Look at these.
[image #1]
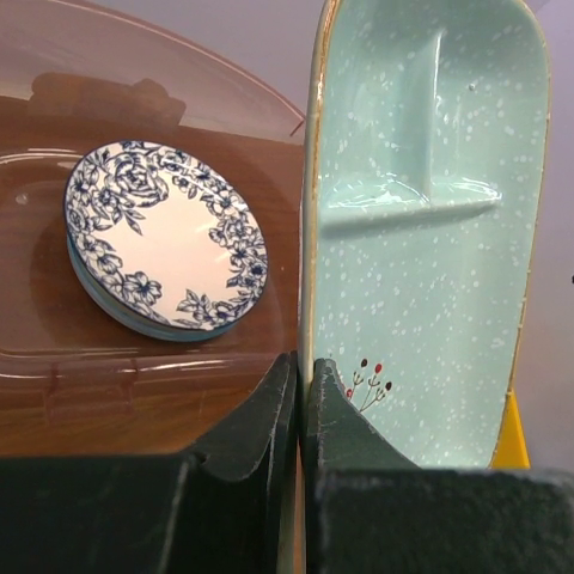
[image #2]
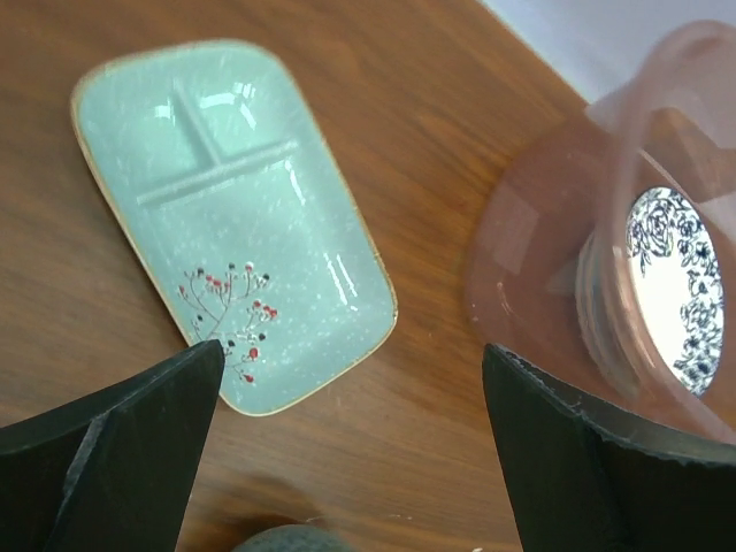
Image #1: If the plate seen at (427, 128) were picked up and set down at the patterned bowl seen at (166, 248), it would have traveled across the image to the left.
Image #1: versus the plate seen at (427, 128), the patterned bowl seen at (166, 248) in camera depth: farther
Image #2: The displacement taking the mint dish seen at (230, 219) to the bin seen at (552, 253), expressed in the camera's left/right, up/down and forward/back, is 26.5cm to the right, 1.2cm down and 15.9cm forward.
